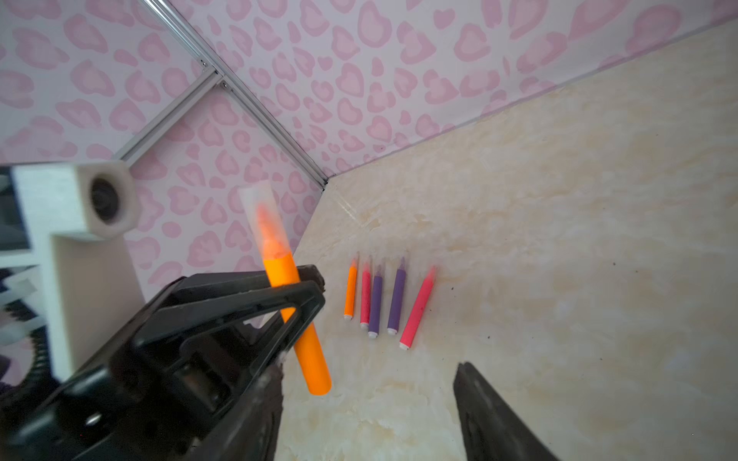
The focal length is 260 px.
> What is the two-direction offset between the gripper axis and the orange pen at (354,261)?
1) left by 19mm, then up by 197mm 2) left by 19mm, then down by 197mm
2
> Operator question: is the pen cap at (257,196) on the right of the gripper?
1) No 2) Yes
1
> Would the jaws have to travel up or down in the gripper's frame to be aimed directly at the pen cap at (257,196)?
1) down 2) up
2
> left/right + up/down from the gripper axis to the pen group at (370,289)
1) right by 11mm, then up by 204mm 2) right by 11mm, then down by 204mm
2
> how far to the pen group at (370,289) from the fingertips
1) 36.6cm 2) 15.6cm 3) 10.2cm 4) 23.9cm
1
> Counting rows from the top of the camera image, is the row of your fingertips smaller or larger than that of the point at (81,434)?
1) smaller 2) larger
1
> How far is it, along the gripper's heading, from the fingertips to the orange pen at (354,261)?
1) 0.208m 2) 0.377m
2
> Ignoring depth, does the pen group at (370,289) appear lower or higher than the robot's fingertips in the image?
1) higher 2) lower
1
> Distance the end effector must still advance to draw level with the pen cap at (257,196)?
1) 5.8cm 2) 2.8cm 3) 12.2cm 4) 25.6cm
1
